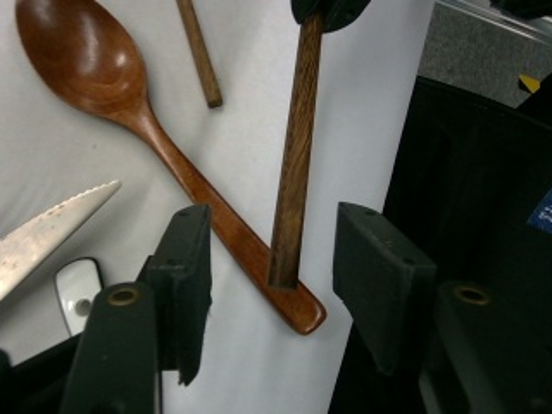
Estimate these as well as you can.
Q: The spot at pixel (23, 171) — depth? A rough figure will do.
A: ~15 cm
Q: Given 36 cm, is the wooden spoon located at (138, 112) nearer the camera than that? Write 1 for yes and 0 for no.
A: 1
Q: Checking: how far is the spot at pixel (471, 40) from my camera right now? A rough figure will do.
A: ~107 cm
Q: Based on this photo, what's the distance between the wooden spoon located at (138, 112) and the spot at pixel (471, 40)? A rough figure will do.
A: ~117 cm
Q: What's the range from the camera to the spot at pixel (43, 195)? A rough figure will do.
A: ~15 cm
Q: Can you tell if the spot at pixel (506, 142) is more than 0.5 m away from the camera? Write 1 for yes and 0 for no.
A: 0
